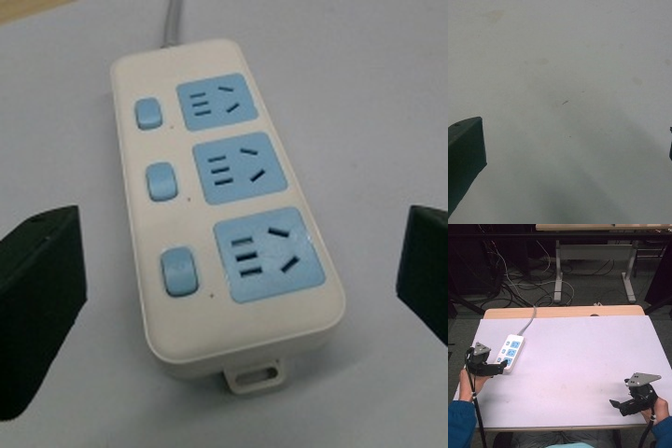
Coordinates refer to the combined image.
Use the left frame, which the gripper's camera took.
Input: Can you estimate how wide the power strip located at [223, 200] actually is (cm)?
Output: 6.8 cm.
